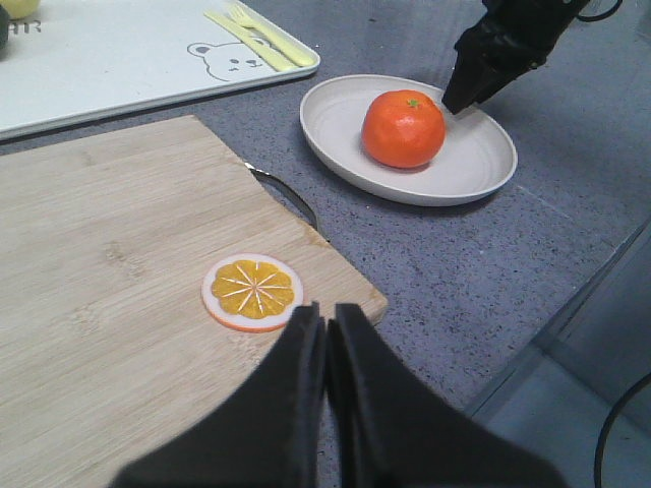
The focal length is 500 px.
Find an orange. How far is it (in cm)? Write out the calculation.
Position in the image: (403, 129)
Edge pixels: (362, 128), (445, 128)
Span in the image = 445 - 362 = 83 px
Physical span ≈ 7.1 cm
Depth = focal length × physical span / span in the image = 500 × 7.1 / 83 = 42.8 cm
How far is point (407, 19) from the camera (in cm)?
76.0
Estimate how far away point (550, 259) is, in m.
0.391
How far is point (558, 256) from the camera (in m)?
0.396
